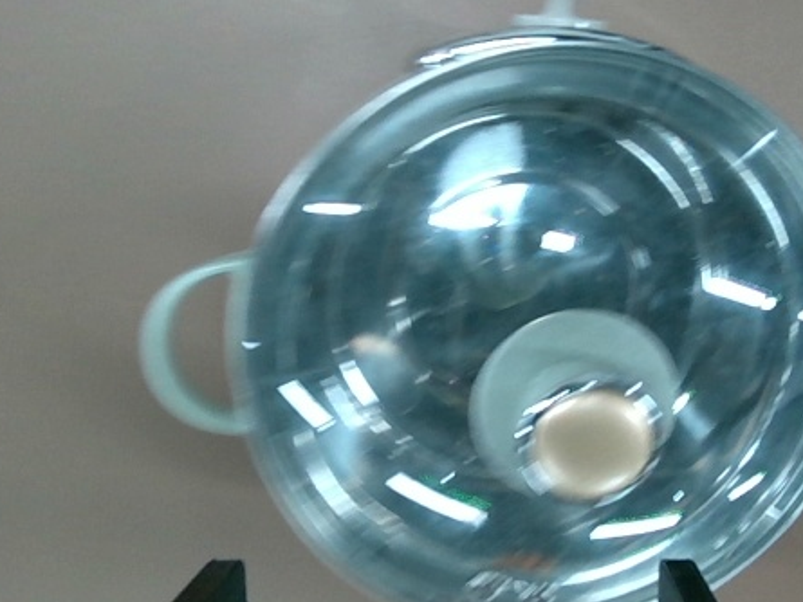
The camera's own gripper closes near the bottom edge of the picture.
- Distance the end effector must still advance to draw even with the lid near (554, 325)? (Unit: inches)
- Roughly 2.9 in
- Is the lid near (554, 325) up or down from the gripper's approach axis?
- Up
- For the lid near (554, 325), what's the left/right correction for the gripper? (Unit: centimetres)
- Right: 2.9 cm
